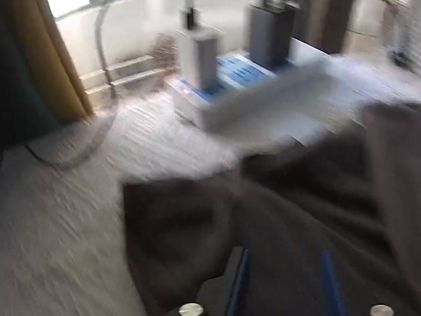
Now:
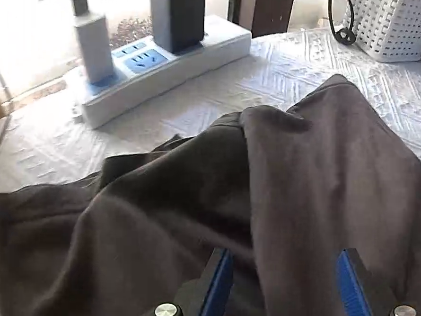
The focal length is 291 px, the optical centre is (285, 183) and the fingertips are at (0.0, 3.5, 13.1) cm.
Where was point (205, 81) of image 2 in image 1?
[294, 95]
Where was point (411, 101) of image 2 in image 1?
out of view
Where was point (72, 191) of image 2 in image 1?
[208, 183]
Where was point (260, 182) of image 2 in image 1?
[386, 177]
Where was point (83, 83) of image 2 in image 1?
[192, 90]
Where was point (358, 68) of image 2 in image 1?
[415, 89]
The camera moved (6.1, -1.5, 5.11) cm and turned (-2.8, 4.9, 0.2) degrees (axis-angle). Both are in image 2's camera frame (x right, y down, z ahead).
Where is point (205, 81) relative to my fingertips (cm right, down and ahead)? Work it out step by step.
Same point in image 1: (294, 95)
Lens distortion: too large to triangulate
Depth ≈ 25.5 cm
Right of the camera ≈ -7.5 cm
Down from the camera ≈ -9.5 cm
Offset = (right, down, depth) − fingertips = (-7.5, -9.5, 25.5) − (0.0, 3.5, 13.1) = (-7.5, -13.0, 12.4) cm
Is that point where the fingertips would close? no
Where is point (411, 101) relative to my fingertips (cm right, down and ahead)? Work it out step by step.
Same point in image 1: out of view, so can't triangulate
Depth ≈ 29.4 cm
Right of the camera ≈ 14.0 cm
Down from the camera ≈ -9.1 cm
Offset = (right, down, depth) − fingertips = (14.0, -9.1, 29.4) − (0.0, 3.5, 13.1) = (14.0, -12.6, 16.3) cm
Is that point where the fingertips would close? no
